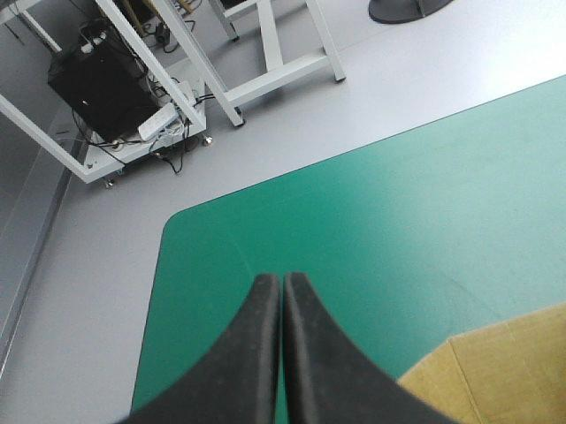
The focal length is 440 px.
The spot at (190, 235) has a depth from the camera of 0.68 metres.
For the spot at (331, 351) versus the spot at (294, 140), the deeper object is the spot at (294, 140).
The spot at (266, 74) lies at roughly 2.28 metres from the camera.
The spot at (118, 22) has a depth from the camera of 1.82 metres.
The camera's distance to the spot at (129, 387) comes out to 1.59 metres.
